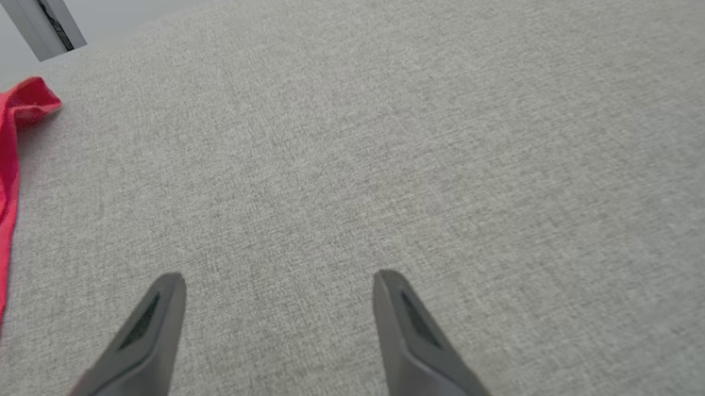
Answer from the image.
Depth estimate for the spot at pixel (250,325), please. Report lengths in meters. Roughly 0.126 meters from the viewpoint.
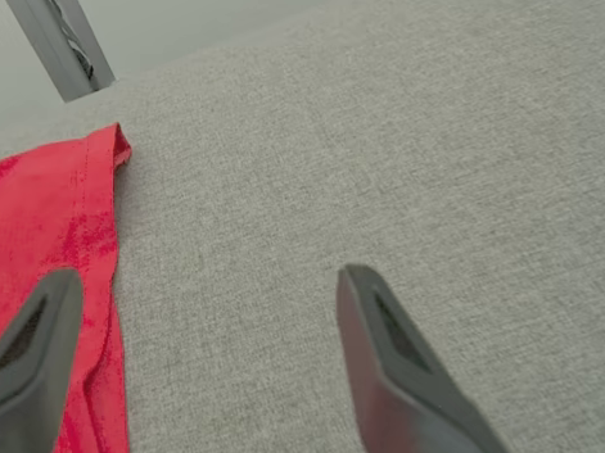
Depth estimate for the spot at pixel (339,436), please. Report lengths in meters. Roughly 0.174 meters from the viewpoint.
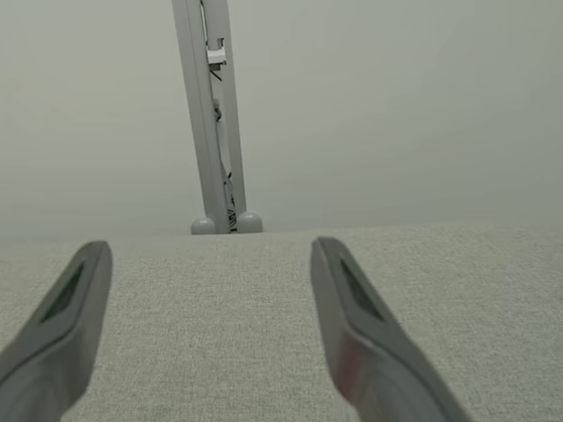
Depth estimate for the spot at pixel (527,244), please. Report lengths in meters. Roughly 0.431 meters from the viewpoint.
